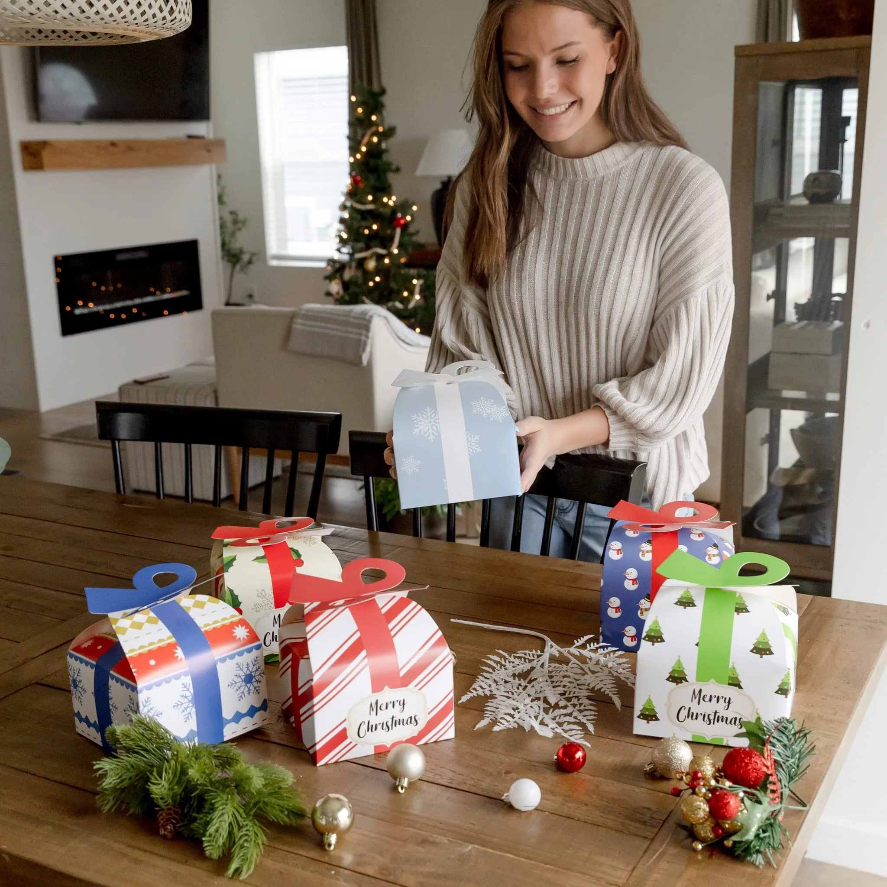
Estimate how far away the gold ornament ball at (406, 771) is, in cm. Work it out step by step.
Edges: (403, 743), (403, 793)
Real size ~ 4.3 cm
Apparent size = 793 - 743 = 50 px
Focal length ~ 1030 px
Distance = focal length * real size / apparent size = 1030 * 4.3 / 50 = 88.6 cm
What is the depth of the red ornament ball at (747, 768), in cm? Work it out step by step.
Edges: (721, 768), (767, 768)
Real size ~ 3.6 cm
Apparent size = 767 - 721 = 46 px
Distance = focal length * real size / apparent size = 1030 * 3.6 / 46 = 80.6 cm
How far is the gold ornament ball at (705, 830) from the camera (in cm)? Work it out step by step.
Edges: (708, 817), (708, 843)
Real size ~ 2.0 cm
Apparent size = 843 - 817 = 26 px
Distance = focal length * real size / apparent size = 1030 * 2.0 / 26 = 79.2 cm
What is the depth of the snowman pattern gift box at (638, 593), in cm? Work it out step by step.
Edges: (627, 501), (627, 651)
Real size ~ 16.4 cm
Apparent size = 651 - 501 = 150 px
Distance = focal length * real size / apparent size = 1030 * 16.4 / 150 = 112.6 cm
